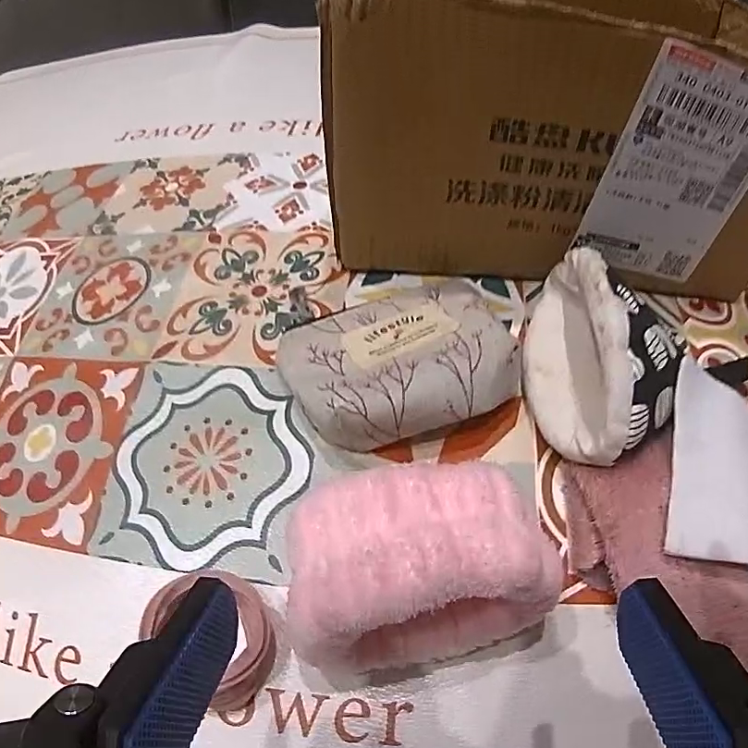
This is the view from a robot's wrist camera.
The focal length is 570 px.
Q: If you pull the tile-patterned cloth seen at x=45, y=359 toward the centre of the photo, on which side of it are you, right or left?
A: right
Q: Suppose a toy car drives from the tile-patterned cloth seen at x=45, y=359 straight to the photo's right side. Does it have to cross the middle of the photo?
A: yes
